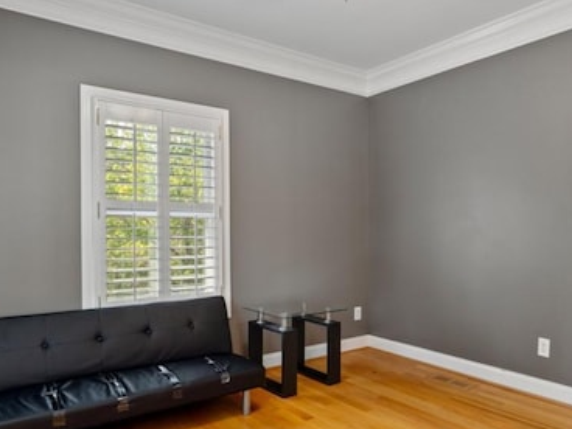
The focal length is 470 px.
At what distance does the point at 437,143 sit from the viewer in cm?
398

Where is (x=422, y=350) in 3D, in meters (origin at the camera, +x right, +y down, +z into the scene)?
(1.22, 1.22, 4.04)

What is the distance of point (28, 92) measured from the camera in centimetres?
315

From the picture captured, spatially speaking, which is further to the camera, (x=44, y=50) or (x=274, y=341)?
(x=274, y=341)

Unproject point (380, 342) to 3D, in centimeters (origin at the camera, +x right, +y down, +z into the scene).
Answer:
(94, 127, 452)

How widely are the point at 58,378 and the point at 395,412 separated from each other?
2.07 metres

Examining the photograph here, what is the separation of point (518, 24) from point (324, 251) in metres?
2.43

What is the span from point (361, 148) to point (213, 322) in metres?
2.28

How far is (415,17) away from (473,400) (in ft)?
9.05

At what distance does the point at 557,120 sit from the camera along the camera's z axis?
3.07 metres

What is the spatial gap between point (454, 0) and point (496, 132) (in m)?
1.02

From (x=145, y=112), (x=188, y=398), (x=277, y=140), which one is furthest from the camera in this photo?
(x=277, y=140)

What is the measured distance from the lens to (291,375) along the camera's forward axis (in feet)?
11.0

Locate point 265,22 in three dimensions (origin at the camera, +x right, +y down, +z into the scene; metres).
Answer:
(-0.14, -1.41, 3.56)

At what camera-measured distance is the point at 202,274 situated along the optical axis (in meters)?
3.71

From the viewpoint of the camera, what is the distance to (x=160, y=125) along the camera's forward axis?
3560 mm

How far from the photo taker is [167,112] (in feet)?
11.8

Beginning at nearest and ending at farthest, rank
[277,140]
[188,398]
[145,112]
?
1. [188,398]
2. [145,112]
3. [277,140]

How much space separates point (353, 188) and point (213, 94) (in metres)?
1.60

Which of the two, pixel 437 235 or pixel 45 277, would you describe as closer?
pixel 45 277

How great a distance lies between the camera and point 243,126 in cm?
396

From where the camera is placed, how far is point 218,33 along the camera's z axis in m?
3.74

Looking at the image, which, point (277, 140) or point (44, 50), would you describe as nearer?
point (44, 50)
